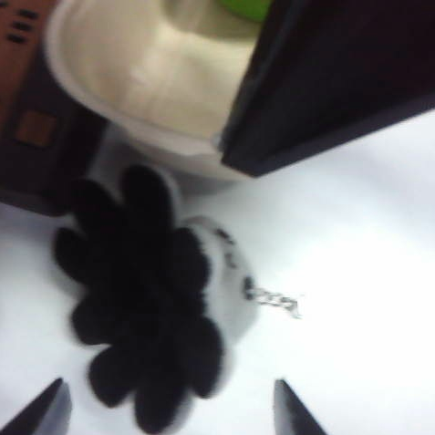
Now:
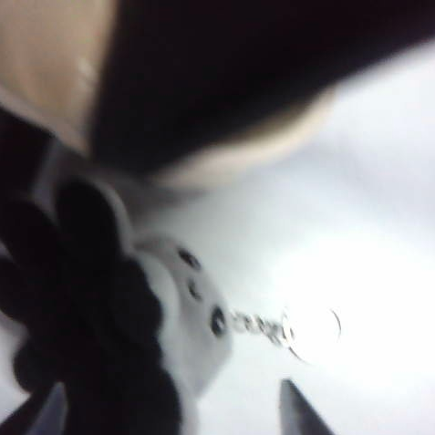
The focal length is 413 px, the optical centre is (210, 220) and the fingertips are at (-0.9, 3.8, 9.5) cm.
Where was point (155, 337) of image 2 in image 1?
[203, 290]
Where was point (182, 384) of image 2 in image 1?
[224, 328]
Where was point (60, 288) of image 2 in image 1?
[120, 253]
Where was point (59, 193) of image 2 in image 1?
[123, 174]
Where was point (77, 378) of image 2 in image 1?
[129, 326]
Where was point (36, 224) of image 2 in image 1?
[101, 200]
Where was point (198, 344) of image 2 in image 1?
[233, 303]
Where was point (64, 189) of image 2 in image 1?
[129, 171]
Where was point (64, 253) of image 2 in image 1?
[125, 224]
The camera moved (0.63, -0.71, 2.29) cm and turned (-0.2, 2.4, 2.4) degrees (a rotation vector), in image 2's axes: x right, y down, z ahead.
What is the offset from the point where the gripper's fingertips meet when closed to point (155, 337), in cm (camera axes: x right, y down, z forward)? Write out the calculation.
In image 1: (203, 290)
Lens distortion: small
Corrected for the turn = (203, 290) rotated by (0.2, -2.4, -2.4) degrees = (189, 289)
Parallax in y = 289 - 337 = -48 px
Pixels from centre = 289 - 220 = 69 px
Depth = (focal length * move down - pixels from centre * move ahead) / parallax = (413 * (-0.71) - 69 * 2.29) / (-48) = (-293.23 - 158.01) / (-48) = -451.24 / (-48) = 9.4 cm
Right of the camera = (x - centre x) * depth / focal length = (155 - 210) * 9.4 / 413 = -1.3 cm
Down from the camera = (y - centre y) * depth / focal length = (337 - 220) * 9.4 / 413 = 2.7 cm
From the fingertips = (right, down, depth) - fingertips = (-1.3, 2.7, 9.4) - (-0.9, 3.8, 9.5) = (-0.4, -1.1, -0.1) cm
Between the fingers? maybe
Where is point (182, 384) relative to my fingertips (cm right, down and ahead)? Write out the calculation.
In image 1: (224, 328)
Lens distortion: small
Corrected for the turn = (224, 328) rotated by (0.2, -2.4, -2.4) degrees = (211, 326)
Parallax in y = 326 - 384 = -58 px
Pixels from centre = 326 - 220 = 106 px
Depth = (focal length * move down - pixels from centre * move ahead) / parallax = (413 * (-0.71) - 106 * 2.29) / (-58) = (-293.23 - 242.74) / (-58) = -535.97 / (-58) = 9.2 cm
Right of the camera = (x - centre x) * depth / focal length = (182 - 210) * 9.2 / 413 = -0.6 cm
Down from the camera = (y - centre y) * depth / focal length = (384 - 220) * 9.2 / 413 = 3.7 cm
From the fingertips = (right, down, depth) - fingertips = (-0.6, 3.7, 9.2) - (-0.9, 3.8, 9.5) = (0.3, -0.1, -0.3) cm
Between the fingers? yes
